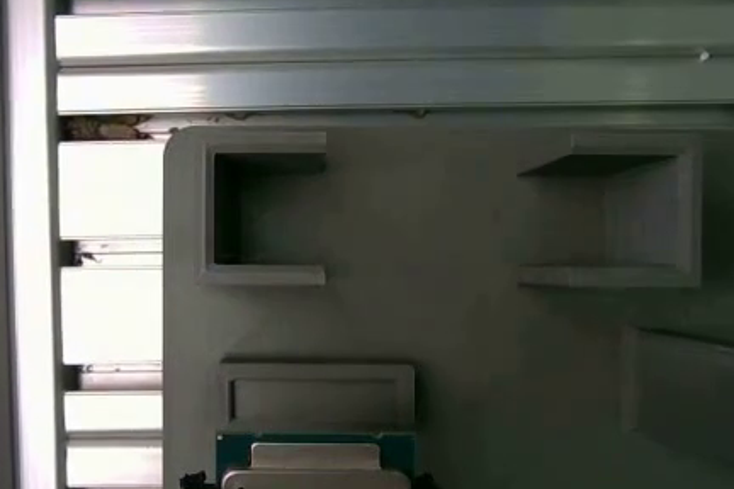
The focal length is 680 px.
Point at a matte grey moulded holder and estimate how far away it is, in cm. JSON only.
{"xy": [621, 194], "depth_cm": 18.9}
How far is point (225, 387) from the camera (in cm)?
19.3
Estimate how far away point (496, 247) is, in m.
0.202
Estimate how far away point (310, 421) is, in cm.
19.4
